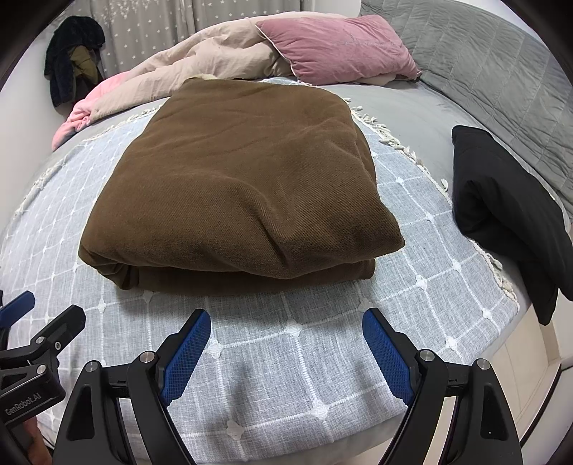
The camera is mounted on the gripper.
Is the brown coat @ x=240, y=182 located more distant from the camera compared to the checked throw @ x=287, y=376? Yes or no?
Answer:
no
